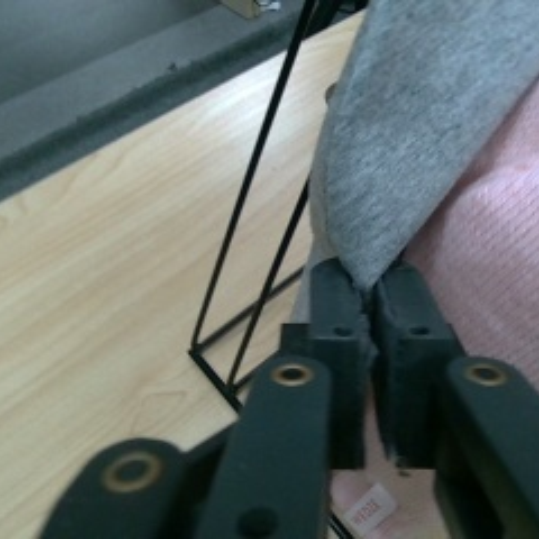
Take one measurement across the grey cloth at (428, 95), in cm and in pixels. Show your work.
Real span ≈ 3.3 cm
Edges: (358, 35), (484, 144)
Apparent span = √((484 - 358)² + (144 - 35)²) = 167 px
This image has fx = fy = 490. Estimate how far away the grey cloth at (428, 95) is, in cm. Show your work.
Distance = focal length · real span / apparent span = 490 · 3.3 / 167 = 9.7 cm
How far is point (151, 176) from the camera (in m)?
0.328
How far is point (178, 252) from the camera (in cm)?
29.3
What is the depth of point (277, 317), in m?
0.267
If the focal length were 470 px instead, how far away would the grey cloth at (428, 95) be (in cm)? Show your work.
Distance = focal length · real span / apparent span = 470 · 3.3 / 167 = 9.3 cm
